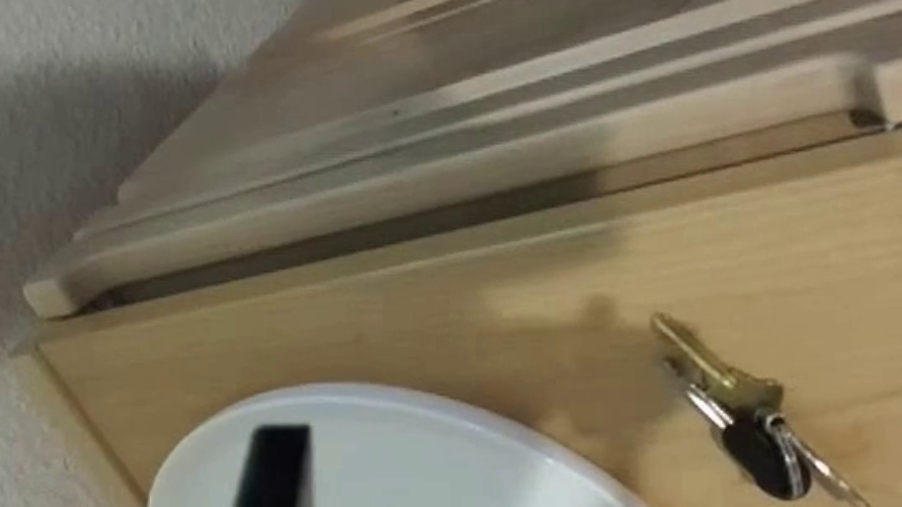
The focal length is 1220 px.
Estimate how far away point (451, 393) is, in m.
0.456
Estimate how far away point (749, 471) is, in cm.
41.1
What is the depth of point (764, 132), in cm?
37.6
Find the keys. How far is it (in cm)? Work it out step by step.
Pixel: (759, 423)
Edges: (718, 443), (782, 396)
Span in pixels = √((782 - 718)² + (443 - 396)²) = 79 px
Real span ≈ 2.6 cm
Depth = focal length · real span / span in pixels = 1220 · 2.6 / 79 = 40.2 cm
